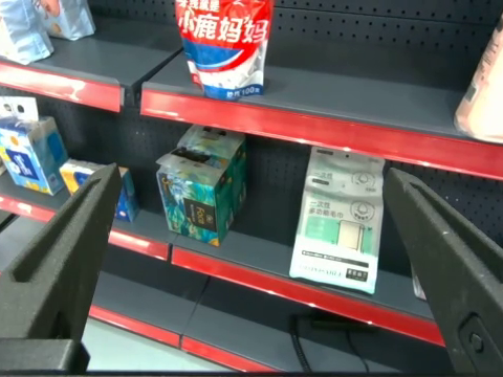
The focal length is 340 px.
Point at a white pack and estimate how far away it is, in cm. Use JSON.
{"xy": [335, 252], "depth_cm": 69.5}
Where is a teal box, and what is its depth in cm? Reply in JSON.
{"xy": [25, 139], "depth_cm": 76.8}
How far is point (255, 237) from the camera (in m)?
0.79
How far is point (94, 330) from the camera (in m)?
1.04
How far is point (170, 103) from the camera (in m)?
0.51
